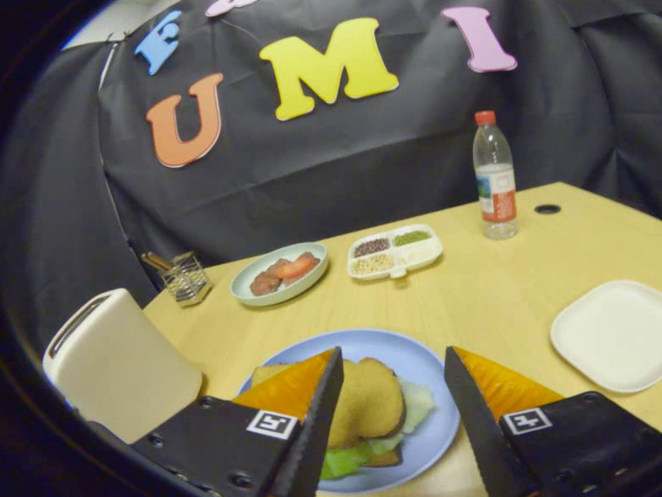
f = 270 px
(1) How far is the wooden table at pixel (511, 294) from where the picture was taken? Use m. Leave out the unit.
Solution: 0.260
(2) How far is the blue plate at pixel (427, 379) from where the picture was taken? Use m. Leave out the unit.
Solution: 0.187
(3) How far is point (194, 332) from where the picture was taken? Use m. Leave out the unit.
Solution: 0.418
